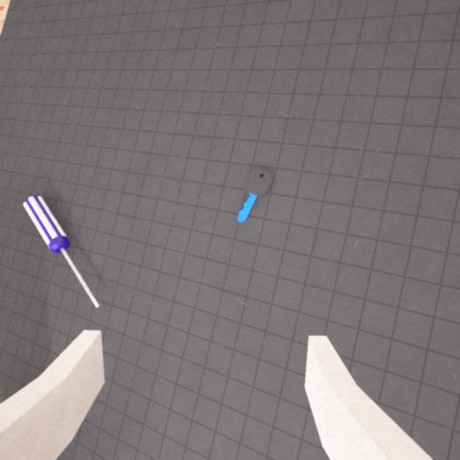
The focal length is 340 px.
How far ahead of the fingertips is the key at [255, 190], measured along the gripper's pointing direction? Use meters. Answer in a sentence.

Along the tool axis, the key at [255, 190] sits beyond the tool tip by 0.173 meters.

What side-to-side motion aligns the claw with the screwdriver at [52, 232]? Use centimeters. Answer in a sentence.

The lateral move that lines the hand up with the screwdriver at [52, 232] is 17.8 centimeters to the left.

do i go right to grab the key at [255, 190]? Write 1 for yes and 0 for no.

1

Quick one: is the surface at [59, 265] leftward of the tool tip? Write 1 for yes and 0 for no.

1

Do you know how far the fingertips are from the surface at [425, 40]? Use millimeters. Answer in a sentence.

The separation between the fingertips and the surface at [425, 40] measures 282 millimeters.

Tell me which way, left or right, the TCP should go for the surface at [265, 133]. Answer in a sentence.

To bring the tool in line with the surface at [265, 133], nudge it right.

